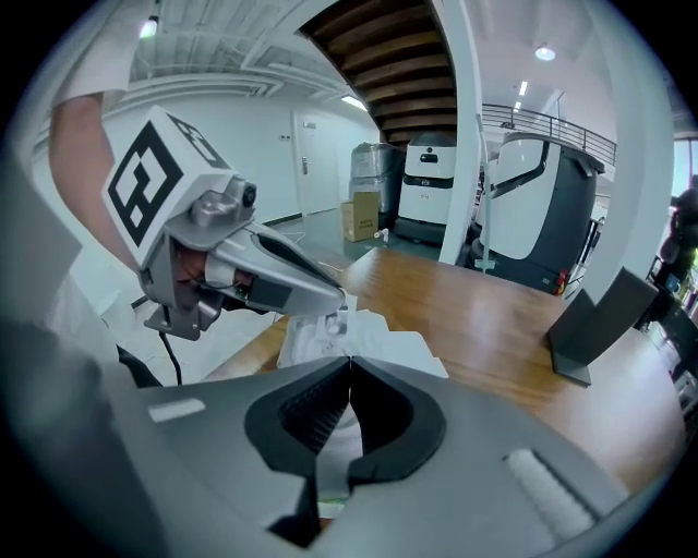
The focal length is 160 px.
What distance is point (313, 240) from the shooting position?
1.899m

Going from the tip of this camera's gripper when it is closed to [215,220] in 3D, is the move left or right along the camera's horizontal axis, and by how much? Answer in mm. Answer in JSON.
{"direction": "left", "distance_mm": 79}

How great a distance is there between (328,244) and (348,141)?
303.4 cm

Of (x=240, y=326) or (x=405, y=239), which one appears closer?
(x=240, y=326)

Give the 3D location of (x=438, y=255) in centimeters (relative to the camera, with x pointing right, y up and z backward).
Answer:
(79.4, 19.0, -137.8)

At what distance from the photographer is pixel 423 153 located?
119.1 centimetres

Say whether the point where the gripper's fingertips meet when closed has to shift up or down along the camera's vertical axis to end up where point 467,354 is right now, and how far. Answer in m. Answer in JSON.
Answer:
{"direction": "down", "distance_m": 0.045}

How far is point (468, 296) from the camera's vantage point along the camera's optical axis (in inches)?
10.31

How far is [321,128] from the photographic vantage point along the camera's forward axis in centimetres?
255.1

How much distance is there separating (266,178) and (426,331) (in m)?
3.126

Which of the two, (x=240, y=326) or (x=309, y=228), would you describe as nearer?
(x=240, y=326)

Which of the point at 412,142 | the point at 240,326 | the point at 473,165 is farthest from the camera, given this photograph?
the point at 412,142

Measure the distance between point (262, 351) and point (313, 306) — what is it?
0.395ft

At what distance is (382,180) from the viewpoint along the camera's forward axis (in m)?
1.702

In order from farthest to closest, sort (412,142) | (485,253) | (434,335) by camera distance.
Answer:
(412,142), (485,253), (434,335)

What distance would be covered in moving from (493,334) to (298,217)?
338.6 centimetres

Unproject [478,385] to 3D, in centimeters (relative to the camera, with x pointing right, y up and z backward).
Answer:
(14.0, -12.0, -13.4)

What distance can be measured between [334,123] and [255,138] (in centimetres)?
170.7

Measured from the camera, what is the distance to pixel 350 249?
5.237 ft

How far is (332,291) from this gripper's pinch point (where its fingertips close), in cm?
4.9

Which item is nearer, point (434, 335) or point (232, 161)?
point (434, 335)

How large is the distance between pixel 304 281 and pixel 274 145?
10.643ft

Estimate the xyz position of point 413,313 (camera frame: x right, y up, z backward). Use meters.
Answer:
(0.096, -0.056, -0.239)

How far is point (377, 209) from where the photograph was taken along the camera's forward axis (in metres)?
1.702

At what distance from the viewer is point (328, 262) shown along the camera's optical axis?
55.00 inches

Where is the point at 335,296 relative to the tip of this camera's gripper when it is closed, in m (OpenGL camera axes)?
(-0.006, 0.036, -0.027)

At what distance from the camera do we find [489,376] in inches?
5.49
